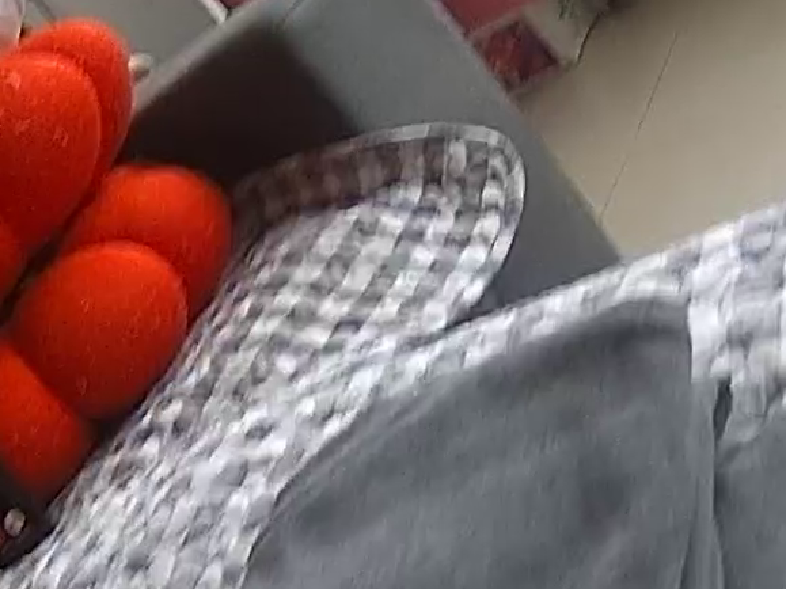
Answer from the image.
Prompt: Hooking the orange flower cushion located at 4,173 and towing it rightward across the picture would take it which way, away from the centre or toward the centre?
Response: toward the centre

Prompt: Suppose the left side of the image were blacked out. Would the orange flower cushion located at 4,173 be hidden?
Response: yes

